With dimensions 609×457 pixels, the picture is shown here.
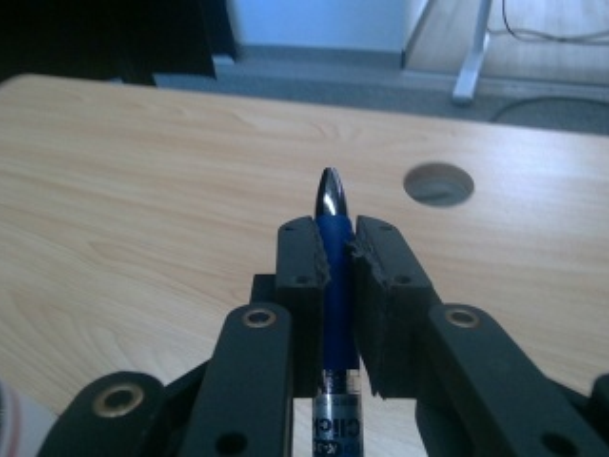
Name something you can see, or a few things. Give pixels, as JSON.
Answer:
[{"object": "blue pen", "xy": [335, 286]}]

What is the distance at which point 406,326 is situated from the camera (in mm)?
75

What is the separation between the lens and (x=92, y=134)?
416 millimetres

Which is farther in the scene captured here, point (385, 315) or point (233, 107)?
point (233, 107)

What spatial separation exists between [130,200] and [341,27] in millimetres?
1558

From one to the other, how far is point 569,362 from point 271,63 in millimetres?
1852

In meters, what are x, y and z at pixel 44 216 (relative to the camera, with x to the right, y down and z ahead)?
(-0.214, -0.010, 0.335)

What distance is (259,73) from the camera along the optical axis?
5.898ft

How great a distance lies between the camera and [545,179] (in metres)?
0.296

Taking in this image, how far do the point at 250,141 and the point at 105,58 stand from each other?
132.9 cm

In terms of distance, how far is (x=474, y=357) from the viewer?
61 millimetres

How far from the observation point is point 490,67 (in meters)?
1.617

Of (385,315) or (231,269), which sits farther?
(231,269)

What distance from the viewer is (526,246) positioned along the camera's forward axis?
0.847 ft

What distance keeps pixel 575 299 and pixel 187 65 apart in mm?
1481

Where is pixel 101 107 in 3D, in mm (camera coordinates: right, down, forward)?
(-224, -134, 452)

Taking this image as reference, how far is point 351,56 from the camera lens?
5.617ft

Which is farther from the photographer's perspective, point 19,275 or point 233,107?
point 233,107
